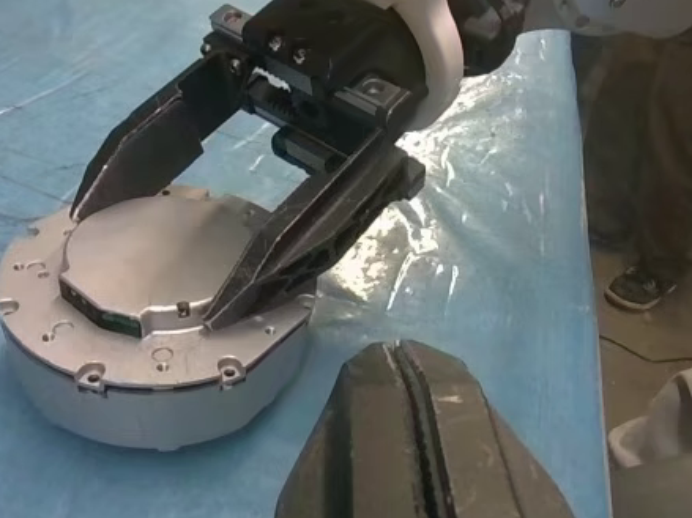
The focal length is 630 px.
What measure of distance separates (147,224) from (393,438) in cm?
13.9

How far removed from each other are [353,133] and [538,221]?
0.150 meters

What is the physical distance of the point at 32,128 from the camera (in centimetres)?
30.3

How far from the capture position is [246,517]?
0.538 ft

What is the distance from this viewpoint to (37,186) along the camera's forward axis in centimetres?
26.7

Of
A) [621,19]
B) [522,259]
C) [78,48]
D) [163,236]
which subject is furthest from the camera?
[78,48]

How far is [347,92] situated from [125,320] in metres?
0.089

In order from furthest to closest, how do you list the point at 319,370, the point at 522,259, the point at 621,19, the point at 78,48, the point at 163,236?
1. the point at 78,48
2. the point at 522,259
3. the point at 621,19
4. the point at 319,370
5. the point at 163,236

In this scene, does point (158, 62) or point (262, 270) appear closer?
point (262, 270)

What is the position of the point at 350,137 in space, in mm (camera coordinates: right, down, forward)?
(1, -36, 191)

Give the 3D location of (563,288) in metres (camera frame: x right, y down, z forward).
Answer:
(0.092, 0.013, 0.266)

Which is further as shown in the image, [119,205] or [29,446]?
[119,205]

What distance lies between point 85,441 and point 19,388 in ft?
0.100

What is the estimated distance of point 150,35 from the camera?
16.16 inches

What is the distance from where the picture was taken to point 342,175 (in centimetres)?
17.4

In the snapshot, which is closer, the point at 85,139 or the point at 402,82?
the point at 402,82

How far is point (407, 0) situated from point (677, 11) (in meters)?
0.121

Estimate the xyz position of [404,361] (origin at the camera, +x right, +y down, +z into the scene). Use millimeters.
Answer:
(8, 14, 85)

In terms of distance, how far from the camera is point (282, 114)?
8.15 inches

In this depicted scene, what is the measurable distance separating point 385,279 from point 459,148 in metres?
0.136

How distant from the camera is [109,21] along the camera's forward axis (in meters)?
0.420

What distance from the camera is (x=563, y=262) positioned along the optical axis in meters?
0.281

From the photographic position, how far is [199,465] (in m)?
0.174
